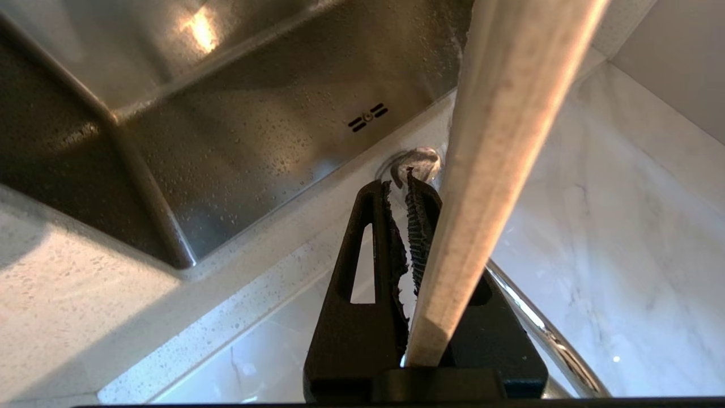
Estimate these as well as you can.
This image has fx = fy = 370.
camera to the point near column 544, row 323 distance pls
[inches] 14.5 in
Quick one: depth of point column 314, row 158 in inches? 16.0 in
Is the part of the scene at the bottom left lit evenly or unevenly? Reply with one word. Unevenly
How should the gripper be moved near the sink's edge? Move it slowly and keep the jaws from scraping the metal or the countertop.
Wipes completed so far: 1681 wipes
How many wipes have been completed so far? So far, 1681 wipes have been completed.
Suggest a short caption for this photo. Black gripper beside a metal sink
